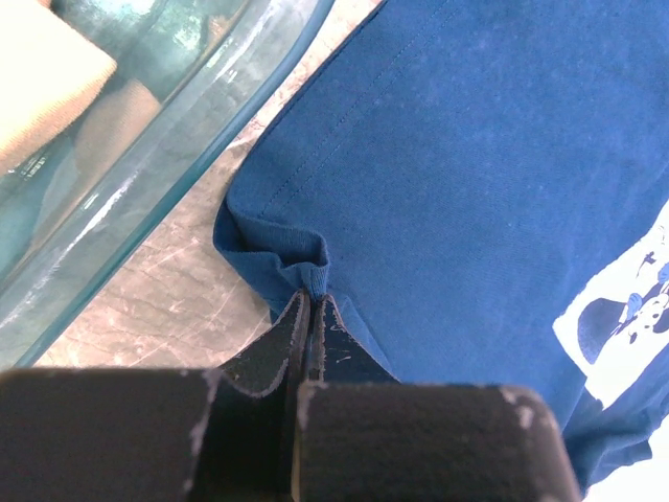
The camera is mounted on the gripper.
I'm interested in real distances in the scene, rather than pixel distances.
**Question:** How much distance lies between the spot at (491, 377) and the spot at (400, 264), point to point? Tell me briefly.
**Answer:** Close to 129 mm.

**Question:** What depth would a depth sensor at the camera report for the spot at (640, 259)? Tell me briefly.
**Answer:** Around 316 mm.

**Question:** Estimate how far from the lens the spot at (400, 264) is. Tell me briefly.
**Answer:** It's 223 mm away.

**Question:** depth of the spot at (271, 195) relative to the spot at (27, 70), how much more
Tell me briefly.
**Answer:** Estimated 76 mm.

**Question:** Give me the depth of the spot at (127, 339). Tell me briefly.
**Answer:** 182 mm.

